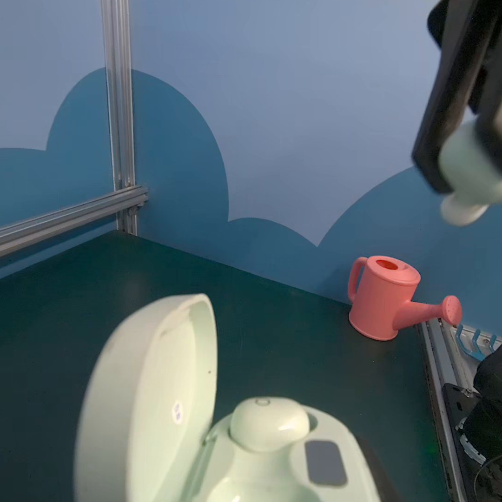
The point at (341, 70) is 37.1 cm above the table.
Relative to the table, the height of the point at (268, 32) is 39.8 cm.
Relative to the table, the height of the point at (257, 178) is 17.3 cm.
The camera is 33.3 cm above the table.
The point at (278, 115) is 28.7 cm above the table.
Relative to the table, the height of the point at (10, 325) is 0.0 cm.
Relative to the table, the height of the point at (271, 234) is 7.5 cm.
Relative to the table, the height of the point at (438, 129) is 33.1 cm.
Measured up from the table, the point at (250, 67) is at 34.7 cm.
